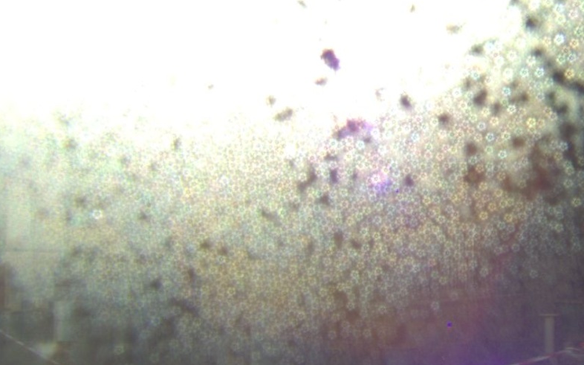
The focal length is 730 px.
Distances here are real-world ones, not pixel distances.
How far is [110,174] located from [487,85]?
7.03 m

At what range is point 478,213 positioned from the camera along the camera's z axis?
65.0 feet

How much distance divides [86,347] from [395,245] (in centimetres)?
1056

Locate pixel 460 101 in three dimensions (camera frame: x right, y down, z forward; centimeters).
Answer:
(348, -161, 1488)

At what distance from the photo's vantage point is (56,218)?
10.7m

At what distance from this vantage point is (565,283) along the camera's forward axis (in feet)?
44.6

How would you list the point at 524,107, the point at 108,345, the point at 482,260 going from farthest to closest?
1. the point at 482,260
2. the point at 524,107
3. the point at 108,345

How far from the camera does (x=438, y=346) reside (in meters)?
6.42

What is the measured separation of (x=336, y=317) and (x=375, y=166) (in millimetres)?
15038

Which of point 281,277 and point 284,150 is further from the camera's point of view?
point 284,150

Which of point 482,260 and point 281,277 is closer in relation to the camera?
point 281,277

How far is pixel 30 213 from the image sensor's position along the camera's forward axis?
1113 cm

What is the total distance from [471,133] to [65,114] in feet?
31.3

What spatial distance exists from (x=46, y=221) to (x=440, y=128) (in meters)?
9.25

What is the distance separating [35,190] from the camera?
11085mm

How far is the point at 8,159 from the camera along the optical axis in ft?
38.6

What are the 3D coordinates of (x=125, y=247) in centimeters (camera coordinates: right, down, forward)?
(-237, 92, 1116)

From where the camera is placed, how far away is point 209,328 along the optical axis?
29.4ft

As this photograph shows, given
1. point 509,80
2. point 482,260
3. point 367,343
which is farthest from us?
point 482,260

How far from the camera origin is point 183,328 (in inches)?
313

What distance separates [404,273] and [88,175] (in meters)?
8.48

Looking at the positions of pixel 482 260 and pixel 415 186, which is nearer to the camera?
pixel 482 260

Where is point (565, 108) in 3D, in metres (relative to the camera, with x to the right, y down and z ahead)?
(5.61, -1.49, 14.43)
